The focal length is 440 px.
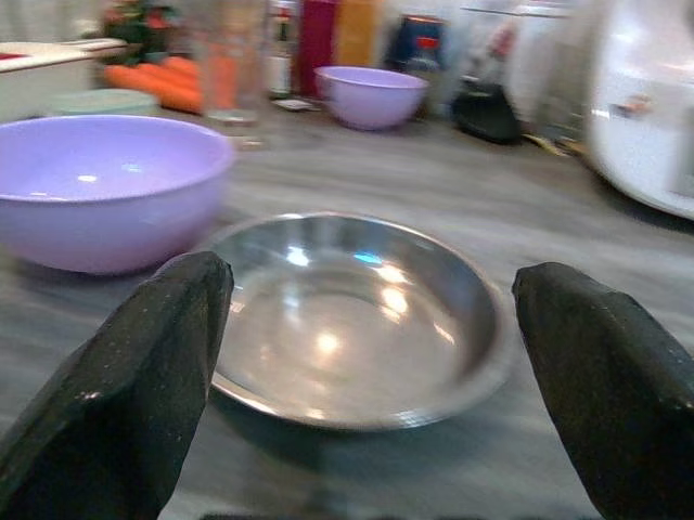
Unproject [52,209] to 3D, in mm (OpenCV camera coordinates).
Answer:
(-125, -19, 187)

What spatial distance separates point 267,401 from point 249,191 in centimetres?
25.3

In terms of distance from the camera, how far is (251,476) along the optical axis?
0.152 metres

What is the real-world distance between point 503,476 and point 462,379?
0.121ft

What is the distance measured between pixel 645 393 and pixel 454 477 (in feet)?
0.379

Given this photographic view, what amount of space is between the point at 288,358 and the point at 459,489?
87 millimetres

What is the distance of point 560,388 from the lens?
3.24 inches

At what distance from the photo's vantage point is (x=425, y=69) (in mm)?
625

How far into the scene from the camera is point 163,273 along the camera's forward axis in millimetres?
81

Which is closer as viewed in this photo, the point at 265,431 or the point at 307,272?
the point at 265,431

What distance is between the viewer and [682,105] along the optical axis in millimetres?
390

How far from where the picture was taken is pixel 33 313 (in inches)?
8.35

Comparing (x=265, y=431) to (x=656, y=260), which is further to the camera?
(x=656, y=260)

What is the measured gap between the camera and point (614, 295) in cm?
7.5

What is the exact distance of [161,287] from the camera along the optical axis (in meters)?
0.075

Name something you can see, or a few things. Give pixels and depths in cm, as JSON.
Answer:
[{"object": "steel dish", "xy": [352, 309], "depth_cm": 23.1}]

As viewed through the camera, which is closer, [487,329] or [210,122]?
[487,329]

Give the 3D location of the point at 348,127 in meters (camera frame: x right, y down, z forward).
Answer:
(0.004, -0.169, 0.586)
